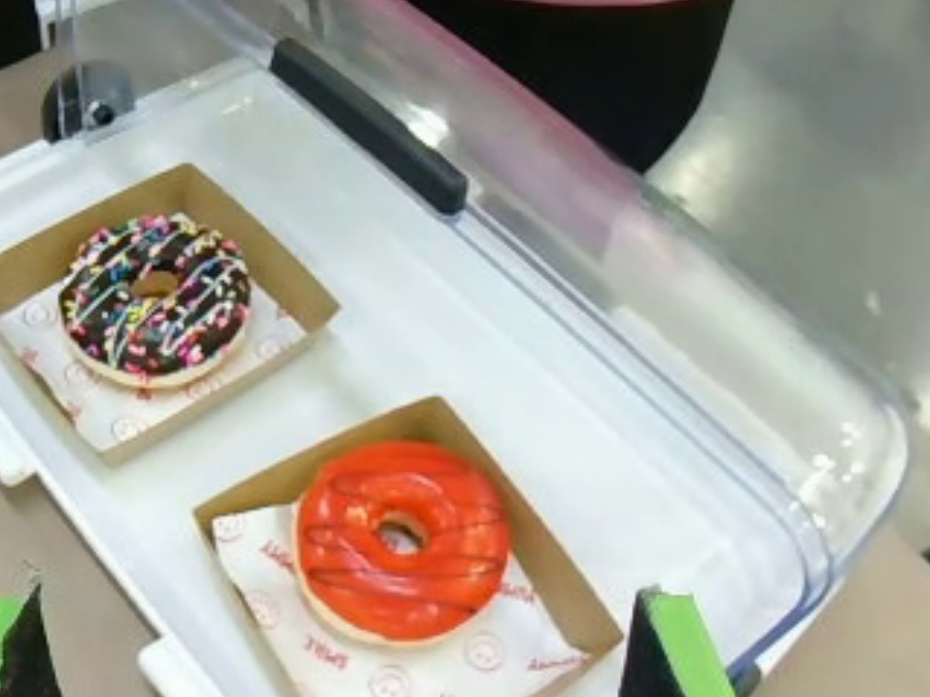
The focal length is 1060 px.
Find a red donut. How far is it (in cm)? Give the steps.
Pixel: (403, 535)
Endpoints: (298, 542), (508, 542)
Size in the image = 508 - 298 = 210 px
Physical size ≈ 8.9 cm
Depth = focal length × physical size / size in the image = 1060 × 8.9 / 210 = 44.9 cm
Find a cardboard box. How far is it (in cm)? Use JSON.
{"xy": [13, 275], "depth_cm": 51.9}
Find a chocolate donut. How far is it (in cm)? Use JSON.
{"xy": [155, 290], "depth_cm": 50.5}
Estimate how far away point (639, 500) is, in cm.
49.1
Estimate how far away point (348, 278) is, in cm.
55.6
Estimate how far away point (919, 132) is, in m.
2.231
